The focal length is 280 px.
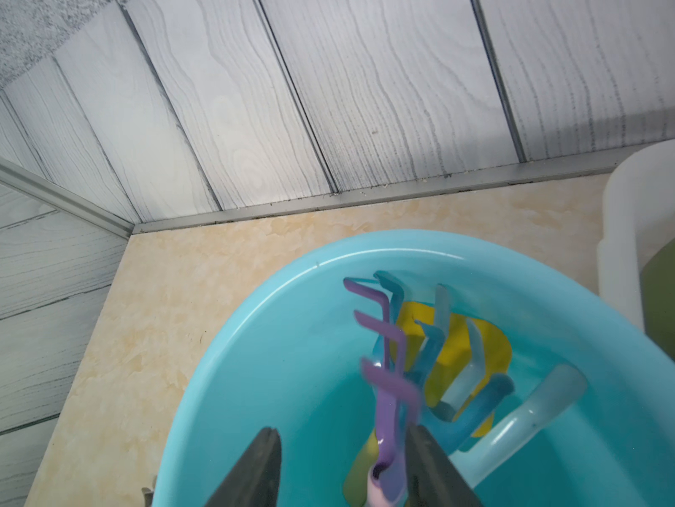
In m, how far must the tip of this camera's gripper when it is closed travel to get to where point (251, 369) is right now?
0.078

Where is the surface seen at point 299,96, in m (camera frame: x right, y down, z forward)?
(-0.038, -0.147, 0.296)

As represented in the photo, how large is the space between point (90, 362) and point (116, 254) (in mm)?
206

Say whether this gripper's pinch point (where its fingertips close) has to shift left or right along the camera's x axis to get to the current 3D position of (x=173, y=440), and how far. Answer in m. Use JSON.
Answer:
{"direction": "left", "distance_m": 0.085}

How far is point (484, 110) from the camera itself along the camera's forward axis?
0.266 metres

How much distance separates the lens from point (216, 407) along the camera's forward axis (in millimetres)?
143

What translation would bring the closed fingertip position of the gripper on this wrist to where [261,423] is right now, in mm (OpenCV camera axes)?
(-45, 33, 63)

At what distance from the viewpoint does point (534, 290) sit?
99mm

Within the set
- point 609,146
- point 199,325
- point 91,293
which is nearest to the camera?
point 609,146

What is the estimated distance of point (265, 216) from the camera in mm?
445

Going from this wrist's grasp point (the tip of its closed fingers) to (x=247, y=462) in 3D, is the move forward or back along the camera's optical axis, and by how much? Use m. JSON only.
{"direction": "back", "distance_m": 0.020}

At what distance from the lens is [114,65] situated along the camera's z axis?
310mm

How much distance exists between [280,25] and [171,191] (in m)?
0.336

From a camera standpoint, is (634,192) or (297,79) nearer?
(634,192)

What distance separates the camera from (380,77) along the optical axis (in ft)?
0.865

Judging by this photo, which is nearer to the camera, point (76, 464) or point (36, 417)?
point (76, 464)

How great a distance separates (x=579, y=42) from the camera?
21.2cm

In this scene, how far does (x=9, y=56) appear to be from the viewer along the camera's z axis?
318mm

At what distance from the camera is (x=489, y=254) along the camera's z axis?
10.8 cm

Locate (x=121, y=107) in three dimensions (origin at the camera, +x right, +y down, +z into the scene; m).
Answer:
(-0.257, -0.162, 0.354)

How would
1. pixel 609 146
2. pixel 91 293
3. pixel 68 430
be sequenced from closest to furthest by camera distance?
pixel 609 146, pixel 68 430, pixel 91 293

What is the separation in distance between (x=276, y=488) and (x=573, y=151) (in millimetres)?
363

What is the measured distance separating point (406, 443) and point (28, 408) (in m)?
0.693

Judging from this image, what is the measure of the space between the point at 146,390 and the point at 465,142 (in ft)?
1.707

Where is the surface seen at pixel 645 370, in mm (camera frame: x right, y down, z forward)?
(89, 31, 78)

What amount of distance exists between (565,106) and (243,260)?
40.5cm

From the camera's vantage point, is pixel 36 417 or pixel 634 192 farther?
pixel 36 417
